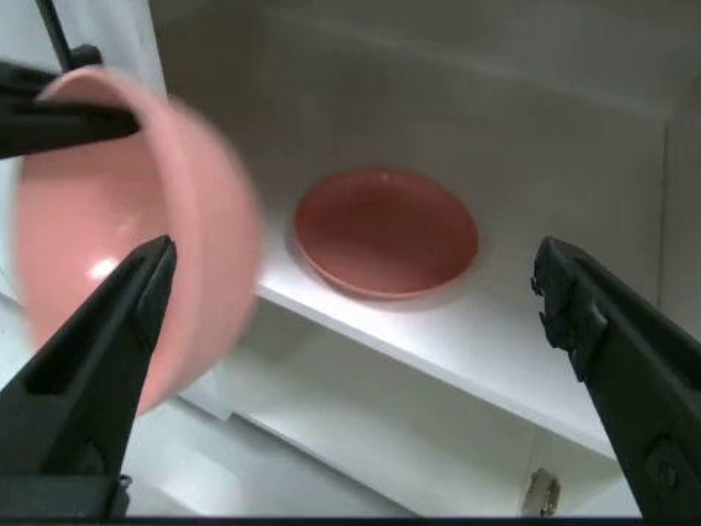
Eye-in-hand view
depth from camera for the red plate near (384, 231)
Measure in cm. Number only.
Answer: 41.9
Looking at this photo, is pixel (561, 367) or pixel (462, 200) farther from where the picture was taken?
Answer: pixel (462, 200)
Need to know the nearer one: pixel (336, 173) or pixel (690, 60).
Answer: pixel (336, 173)
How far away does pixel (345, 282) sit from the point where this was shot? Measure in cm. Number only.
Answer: 38.3
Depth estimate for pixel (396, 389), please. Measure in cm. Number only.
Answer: 63.2
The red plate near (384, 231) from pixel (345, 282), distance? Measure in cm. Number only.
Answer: 6.6
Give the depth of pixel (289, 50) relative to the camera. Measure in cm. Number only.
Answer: 67.1
